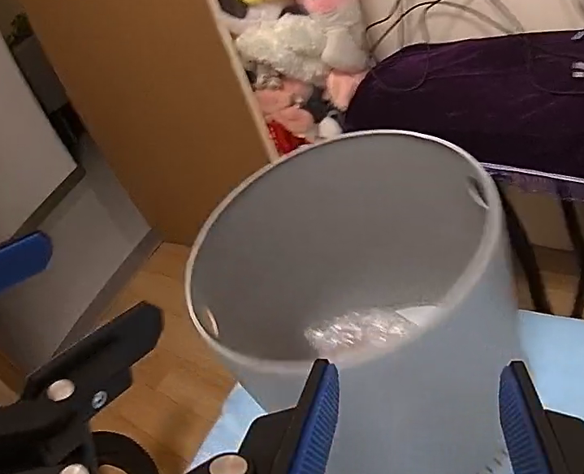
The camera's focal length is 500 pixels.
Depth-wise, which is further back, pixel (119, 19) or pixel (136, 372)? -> Pixel (136, 372)
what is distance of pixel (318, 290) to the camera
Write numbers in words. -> Fifty centimetres
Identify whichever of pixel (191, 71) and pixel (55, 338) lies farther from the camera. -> Pixel (55, 338)
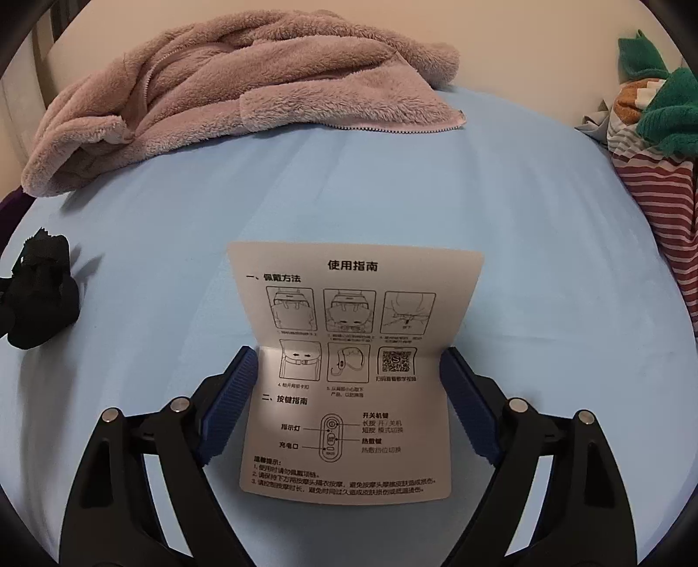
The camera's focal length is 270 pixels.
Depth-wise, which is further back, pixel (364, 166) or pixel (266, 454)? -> Pixel (364, 166)
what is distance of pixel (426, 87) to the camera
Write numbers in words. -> Twenty-two centimetres
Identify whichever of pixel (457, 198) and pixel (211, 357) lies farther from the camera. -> Pixel (457, 198)
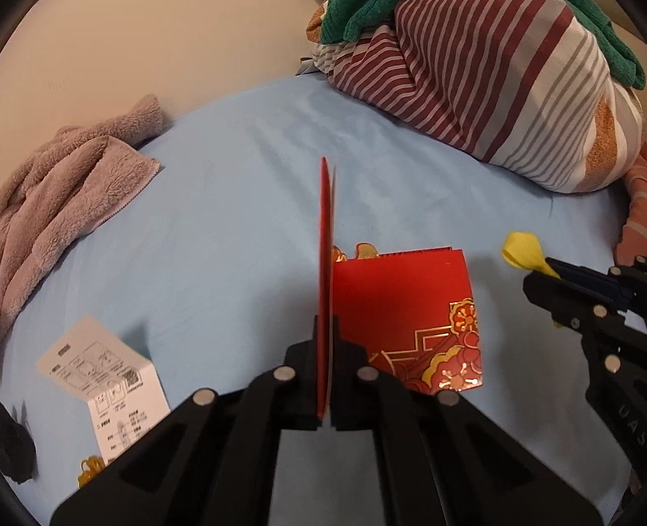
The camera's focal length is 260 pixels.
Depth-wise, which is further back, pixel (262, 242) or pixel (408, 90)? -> Pixel (408, 90)
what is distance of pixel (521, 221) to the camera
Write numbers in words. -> Eighteen centimetres
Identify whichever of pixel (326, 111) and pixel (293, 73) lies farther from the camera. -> Pixel (293, 73)
